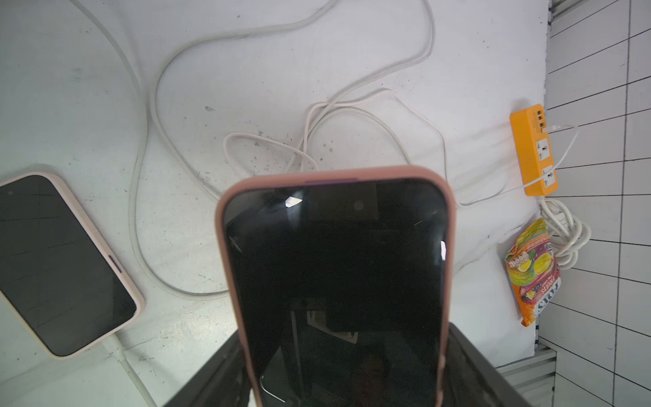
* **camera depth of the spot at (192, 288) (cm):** 25.1
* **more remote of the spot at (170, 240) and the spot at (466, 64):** spot at (466, 64)
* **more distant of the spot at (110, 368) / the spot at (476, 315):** spot at (476, 315)
